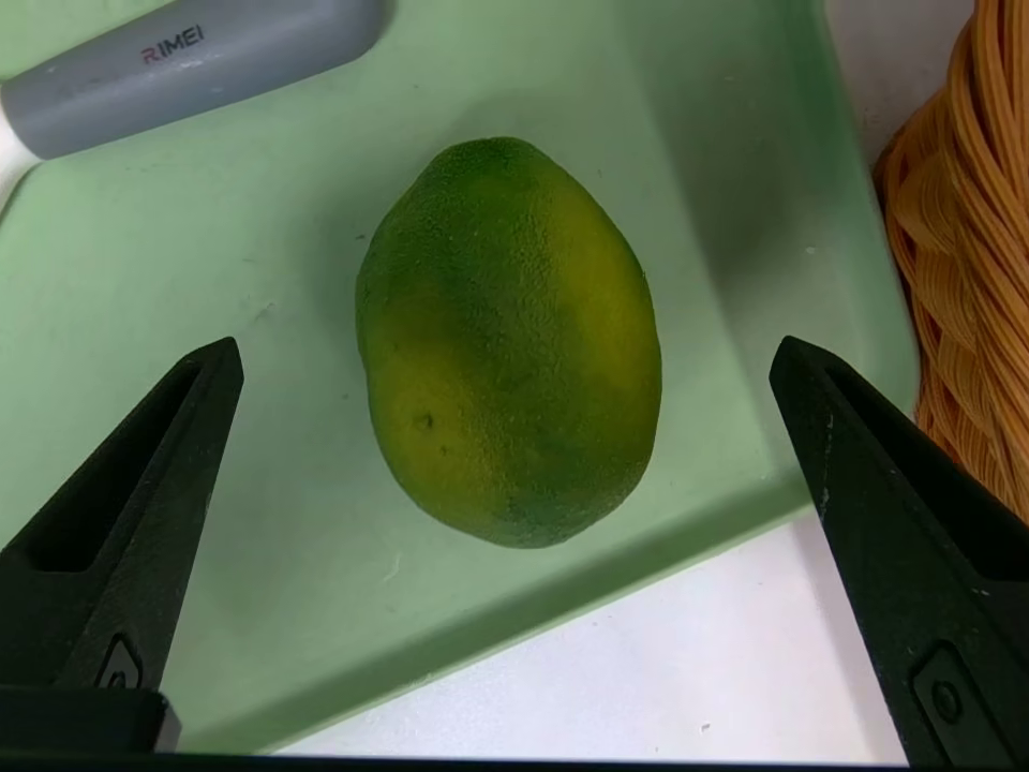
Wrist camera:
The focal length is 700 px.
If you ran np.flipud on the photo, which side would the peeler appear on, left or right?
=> left
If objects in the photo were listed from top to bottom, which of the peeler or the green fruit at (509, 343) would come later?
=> the green fruit
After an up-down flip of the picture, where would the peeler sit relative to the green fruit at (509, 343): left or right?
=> left
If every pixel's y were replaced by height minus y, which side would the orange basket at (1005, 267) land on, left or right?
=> right
